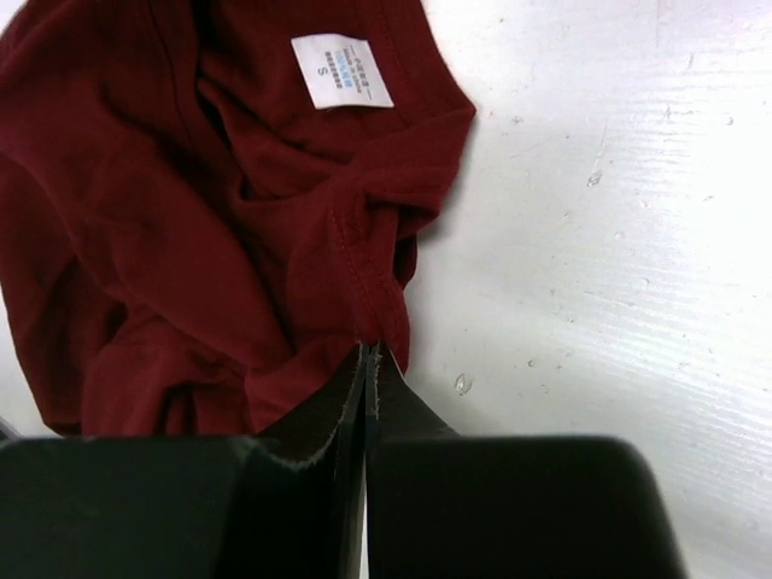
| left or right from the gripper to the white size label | Left. |
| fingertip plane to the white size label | 9.6 centimetres. |
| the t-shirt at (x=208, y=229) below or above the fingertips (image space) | Above. |
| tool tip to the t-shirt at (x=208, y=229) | 9.5 centimetres. |
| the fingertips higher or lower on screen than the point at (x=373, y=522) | Higher. |
